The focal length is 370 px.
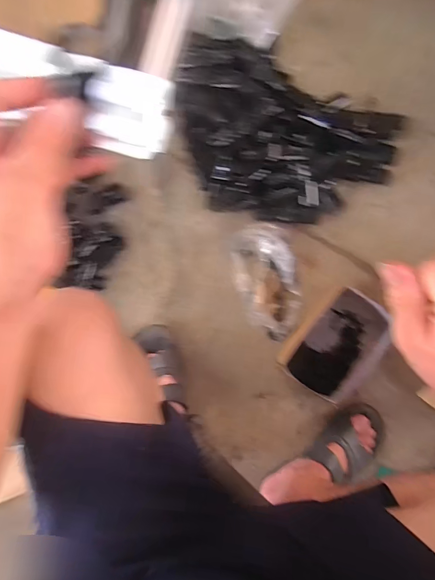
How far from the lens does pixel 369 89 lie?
82.4cm

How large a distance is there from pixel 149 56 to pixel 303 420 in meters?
0.732

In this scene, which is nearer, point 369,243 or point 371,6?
point 369,243

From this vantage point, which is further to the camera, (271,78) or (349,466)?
(271,78)

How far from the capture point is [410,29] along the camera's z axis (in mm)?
829

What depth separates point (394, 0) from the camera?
831 millimetres

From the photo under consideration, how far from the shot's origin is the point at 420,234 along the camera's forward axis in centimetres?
70.9

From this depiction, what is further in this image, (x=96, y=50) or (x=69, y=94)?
(x=96, y=50)

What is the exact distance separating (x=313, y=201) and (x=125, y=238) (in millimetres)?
391

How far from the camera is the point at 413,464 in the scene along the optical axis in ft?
2.121

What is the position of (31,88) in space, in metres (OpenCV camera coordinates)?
(-0.122, -0.130, 0.259)

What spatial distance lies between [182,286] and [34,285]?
1.565 ft

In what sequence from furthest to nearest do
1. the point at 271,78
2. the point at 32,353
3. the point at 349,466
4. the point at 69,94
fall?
the point at 271,78
the point at 349,466
the point at 32,353
the point at 69,94

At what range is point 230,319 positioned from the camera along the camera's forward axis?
0.751 m

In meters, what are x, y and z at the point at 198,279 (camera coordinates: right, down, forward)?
(-0.040, -0.018, 0.772)

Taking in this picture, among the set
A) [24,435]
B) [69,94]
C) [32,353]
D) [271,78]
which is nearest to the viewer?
[69,94]

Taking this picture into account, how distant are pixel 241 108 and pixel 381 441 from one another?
0.717m

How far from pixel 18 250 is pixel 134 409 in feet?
0.661

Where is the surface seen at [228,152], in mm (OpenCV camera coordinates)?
(23, -263, 747)

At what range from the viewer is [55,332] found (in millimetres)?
325

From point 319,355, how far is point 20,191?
62.5 centimetres

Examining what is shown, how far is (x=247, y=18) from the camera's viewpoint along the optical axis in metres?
0.762

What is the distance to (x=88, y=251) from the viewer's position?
2.492 ft
